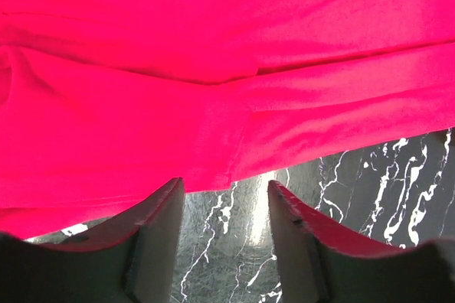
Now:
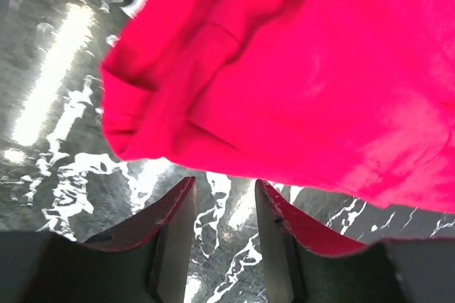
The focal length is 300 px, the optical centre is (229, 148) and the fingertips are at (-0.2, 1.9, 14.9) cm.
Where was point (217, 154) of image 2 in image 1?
[32, 220]
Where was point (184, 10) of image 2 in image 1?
out of view
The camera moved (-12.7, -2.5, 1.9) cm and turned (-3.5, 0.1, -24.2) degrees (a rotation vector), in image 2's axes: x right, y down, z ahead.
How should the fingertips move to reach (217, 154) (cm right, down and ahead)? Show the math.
Same point in image 1: (32, 220)
Lens distortion: small
With the camera's turn undone = (32, 220) rotated by (3.5, -0.1, 24.2) degrees = (24, 115)
Disparity in x = 24 − 217 = -193 px
Pixels from centre = 24 − 229 = -205 px
Depth = (focal length × move right − pixels from centre × move ahead) ÷ disparity = (300 × (-12.7) − (-205) × 1.9) ÷ (-193) = (-3810 − (-389.5)) ÷ (-193) = -3420.5 ÷ (-193) = 17.7 cm
Right of the camera = (x − centre x) × depth ÷ focal length = (217 − 229) × 17.7 ÷ 300 = -0.7 cm
Down from the camera = (y − centre y) × depth ÷ focal length = (154 − 148) × 17.7 ÷ 300 = 0.4 cm
Offset = (right, down, depth) − fingertips = (-0.7, 0.4, 17.7) − (-0.2, 1.9, 14.9) = (-0.5, -1.5, 2.8) cm
Would the fingertips close on that exact spot? no
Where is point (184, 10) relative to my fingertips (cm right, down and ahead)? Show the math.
Same point in image 1: out of view, so can't triangulate
Depth by eye ≈ 15.2 cm
Right of the camera = (x − centre x) × depth ÷ focal length = (184 − 229) × 15.2 ÷ 300 = -2.3 cm
Down from the camera = (y − centre y) × depth ÷ focal length = (10 − 148) × 15.2 ÷ 300 = -7.0 cm
Offset = (right, down, depth) − fingertips = (-2.3, -7.0, 15.2) − (-0.2, 1.9, 14.9) = (-2.1, -8.9, 0.3) cm
Would the fingertips close on that exact spot? no
